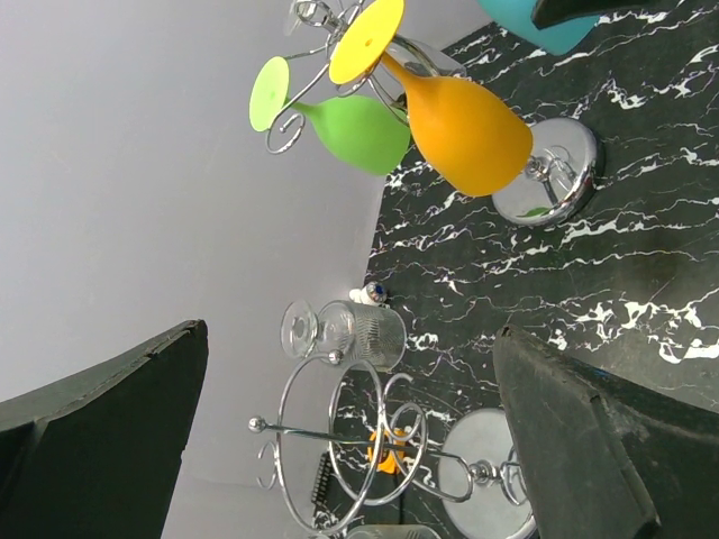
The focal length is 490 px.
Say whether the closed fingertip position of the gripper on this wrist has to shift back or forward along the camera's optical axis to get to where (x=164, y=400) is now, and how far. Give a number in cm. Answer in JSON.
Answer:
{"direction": "back", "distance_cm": 3.2}

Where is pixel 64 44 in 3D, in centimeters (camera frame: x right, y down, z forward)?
(-37.9, -29.0, 61.8)

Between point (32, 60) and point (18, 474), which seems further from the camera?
point (32, 60)

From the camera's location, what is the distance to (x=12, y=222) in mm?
573

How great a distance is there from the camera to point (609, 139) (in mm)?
559

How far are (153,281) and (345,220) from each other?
1.112 ft

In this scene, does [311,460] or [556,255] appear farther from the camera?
[311,460]

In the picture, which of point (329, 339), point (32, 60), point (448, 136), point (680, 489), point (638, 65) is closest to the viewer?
point (680, 489)

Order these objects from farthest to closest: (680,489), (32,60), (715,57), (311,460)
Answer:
(311,460)
(32,60)
(715,57)
(680,489)

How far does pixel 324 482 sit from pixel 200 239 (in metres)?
0.425

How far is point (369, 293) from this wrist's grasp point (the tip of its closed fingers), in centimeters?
63.2

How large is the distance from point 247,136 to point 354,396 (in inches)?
17.56

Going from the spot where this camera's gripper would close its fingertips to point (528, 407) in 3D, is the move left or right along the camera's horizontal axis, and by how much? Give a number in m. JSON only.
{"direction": "right", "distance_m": 0.045}

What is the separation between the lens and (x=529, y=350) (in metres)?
0.120

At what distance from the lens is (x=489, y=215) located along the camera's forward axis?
2.205ft

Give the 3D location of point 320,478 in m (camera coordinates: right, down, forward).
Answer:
(-0.062, 0.337, 0.775)

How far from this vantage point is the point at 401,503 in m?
0.631

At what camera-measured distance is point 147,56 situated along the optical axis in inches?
26.70

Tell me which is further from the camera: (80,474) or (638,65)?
(638,65)

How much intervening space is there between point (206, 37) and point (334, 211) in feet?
1.092

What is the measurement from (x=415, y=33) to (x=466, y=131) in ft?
1.890

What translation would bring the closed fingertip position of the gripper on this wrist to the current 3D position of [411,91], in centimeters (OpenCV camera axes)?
(4.5, -16.1, 23.9)

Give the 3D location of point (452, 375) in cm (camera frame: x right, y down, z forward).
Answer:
(12.1, 13.9, 63.5)

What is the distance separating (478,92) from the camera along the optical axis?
386mm

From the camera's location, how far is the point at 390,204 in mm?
867

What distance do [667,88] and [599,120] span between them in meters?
0.075

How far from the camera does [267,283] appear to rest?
0.760 meters
